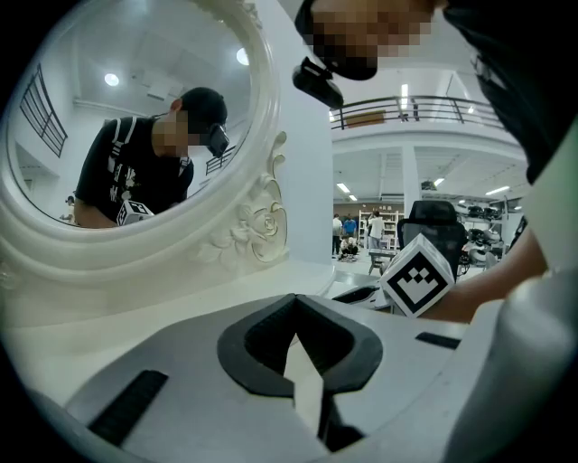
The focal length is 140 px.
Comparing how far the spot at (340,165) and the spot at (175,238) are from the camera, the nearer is the spot at (175,238).
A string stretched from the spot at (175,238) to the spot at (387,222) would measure 4.6 meters.
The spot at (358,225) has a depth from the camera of 3.8 meters.
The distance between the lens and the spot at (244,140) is 0.2 meters.
